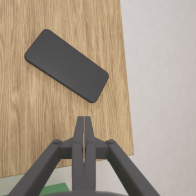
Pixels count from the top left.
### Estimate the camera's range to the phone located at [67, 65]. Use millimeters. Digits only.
259

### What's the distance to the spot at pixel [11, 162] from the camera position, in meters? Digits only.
0.210

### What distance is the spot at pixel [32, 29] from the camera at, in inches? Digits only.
9.8

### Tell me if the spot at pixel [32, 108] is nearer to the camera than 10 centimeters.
No.

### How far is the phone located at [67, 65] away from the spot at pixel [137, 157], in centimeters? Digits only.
106.1

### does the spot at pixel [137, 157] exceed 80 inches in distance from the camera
No.

